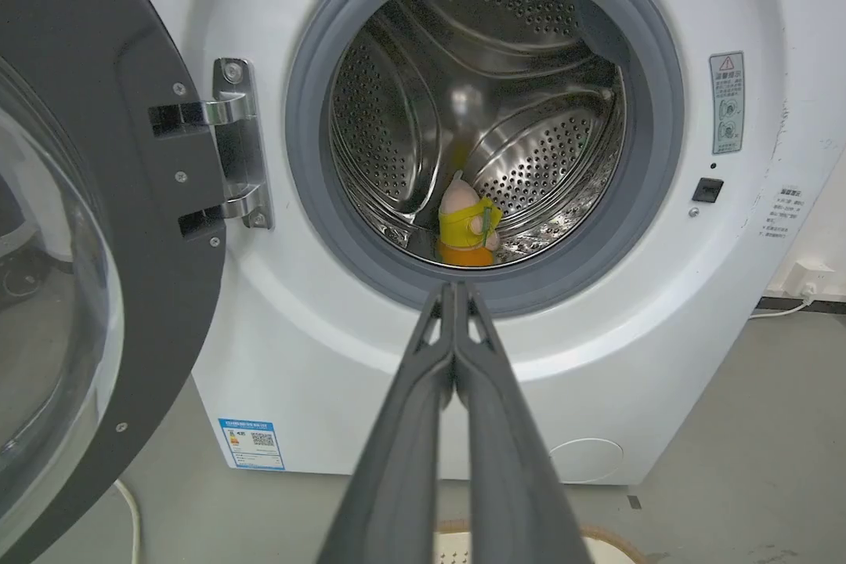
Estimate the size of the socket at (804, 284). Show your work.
Real size ≈ 10.8 cm
Opposite edges: (798, 297), (817, 261)
Apparent size = √((817 − 798)² + (297 − 261)²) = 41 px
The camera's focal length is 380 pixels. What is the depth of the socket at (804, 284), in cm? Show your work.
Depth = focal length × real size / apparent size = 380 × 10.8 / 41 = 100.1 cm
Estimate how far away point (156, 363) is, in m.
0.288
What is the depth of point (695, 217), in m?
0.362
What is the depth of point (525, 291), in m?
0.412
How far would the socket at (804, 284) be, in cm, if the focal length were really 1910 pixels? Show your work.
Depth = focal length × real size / apparent size = 1910 × 10.8 / 41 = 503.1 cm
